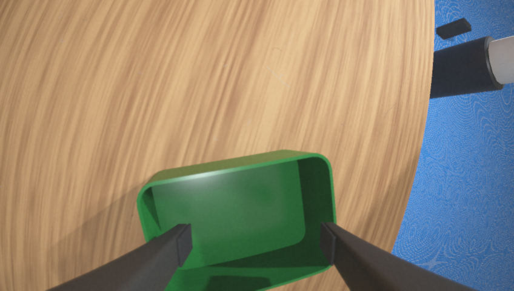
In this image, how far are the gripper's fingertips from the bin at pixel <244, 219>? Close to 46 millimetres.
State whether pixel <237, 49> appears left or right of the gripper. For pixel <237, 49>, it's left.
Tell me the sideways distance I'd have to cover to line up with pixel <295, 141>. Best guess: 32 millimetres right.
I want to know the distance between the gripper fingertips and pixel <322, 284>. Pixel <322, 284> is 122 millimetres away.
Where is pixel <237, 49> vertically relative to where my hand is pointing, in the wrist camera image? Jog 129 millimetres up.
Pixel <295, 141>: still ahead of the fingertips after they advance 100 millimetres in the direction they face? No.
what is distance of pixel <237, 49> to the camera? 194 millimetres from the camera.
